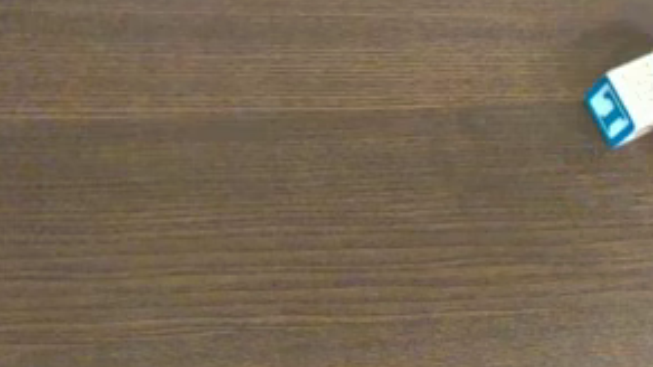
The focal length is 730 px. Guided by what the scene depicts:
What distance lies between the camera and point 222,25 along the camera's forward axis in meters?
0.377

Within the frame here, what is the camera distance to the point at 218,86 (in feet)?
1.204

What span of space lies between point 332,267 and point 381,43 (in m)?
0.118

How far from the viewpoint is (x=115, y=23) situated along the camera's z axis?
37.7 centimetres

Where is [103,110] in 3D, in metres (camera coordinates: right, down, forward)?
(-0.103, -0.033, 0.362)

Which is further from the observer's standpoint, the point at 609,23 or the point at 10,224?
the point at 609,23

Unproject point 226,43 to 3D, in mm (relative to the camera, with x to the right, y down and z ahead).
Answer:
(-47, -68, 374)

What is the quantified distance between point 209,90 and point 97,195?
72 millimetres

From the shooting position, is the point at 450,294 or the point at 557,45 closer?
the point at 450,294

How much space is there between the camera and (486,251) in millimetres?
342

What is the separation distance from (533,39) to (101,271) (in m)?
0.242

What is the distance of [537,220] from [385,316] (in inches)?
3.50

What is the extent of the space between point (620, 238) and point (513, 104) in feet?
0.284

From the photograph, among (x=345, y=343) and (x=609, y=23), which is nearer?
(x=345, y=343)

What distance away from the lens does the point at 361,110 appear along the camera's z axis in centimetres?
36.4

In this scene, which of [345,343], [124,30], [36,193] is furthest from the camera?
[124,30]

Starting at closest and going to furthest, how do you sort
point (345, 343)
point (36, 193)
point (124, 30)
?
point (345, 343), point (36, 193), point (124, 30)

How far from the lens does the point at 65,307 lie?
333 millimetres

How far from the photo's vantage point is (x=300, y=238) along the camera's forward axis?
343mm

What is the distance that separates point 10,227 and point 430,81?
0.683 feet

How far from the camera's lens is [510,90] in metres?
0.369

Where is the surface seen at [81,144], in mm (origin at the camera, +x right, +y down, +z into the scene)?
(-112, -17, 357)

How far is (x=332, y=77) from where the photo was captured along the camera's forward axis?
0.370 metres
